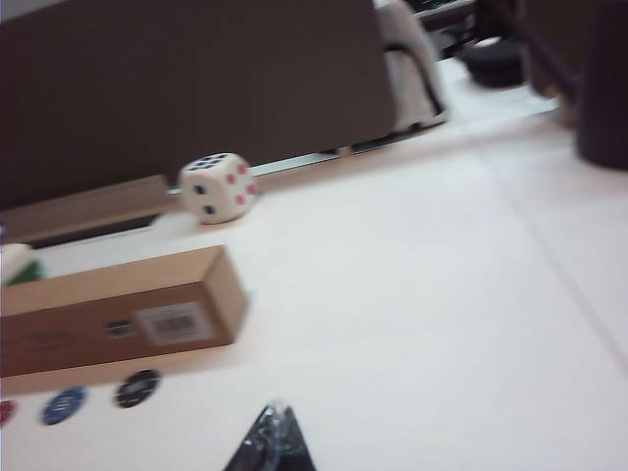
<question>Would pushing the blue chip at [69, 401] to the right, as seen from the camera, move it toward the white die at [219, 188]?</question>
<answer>yes</answer>
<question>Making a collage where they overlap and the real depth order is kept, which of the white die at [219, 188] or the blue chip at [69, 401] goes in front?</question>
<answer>the blue chip</answer>
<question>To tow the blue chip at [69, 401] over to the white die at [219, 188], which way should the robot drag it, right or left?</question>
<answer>right</answer>
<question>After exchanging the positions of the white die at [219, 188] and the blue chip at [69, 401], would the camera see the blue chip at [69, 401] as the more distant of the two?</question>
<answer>yes</answer>
